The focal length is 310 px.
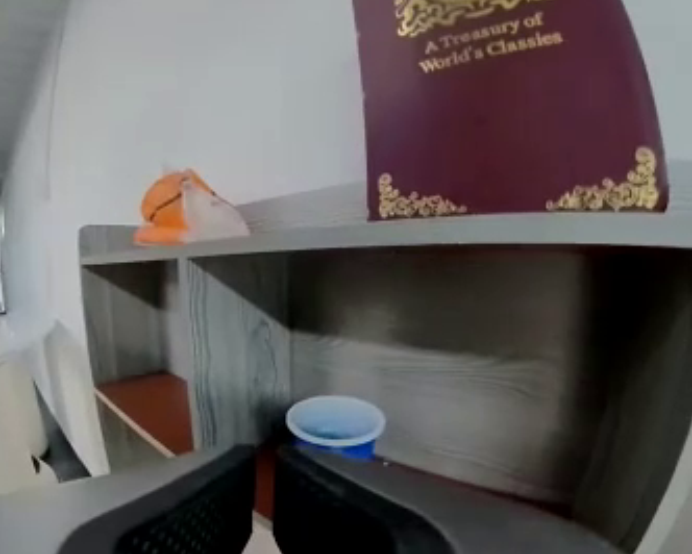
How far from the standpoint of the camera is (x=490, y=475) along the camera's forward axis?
9.66 inches

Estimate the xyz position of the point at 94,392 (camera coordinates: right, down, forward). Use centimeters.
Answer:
(-39.8, 18.7, 38.2)

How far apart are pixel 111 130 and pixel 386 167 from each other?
73.6 centimetres

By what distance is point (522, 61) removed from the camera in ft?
0.459

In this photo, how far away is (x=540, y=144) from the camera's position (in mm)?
140

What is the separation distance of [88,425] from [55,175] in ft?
3.241

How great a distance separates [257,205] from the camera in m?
0.350

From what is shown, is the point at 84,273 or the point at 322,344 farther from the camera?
the point at 84,273

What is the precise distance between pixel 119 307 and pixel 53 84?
1.493 m

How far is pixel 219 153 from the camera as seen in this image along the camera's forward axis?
38.8cm

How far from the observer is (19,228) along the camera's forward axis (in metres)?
1.519

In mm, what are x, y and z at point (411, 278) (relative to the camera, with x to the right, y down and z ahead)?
(58, 1, 282)

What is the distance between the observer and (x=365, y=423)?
248mm

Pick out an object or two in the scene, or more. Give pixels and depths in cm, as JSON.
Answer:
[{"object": "cup", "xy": [336, 427], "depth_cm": 25.6}]

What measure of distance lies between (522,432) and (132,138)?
0.758 metres

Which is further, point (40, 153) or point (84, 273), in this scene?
point (40, 153)

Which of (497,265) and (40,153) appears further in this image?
(40,153)

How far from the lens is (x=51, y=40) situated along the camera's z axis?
1.098 m
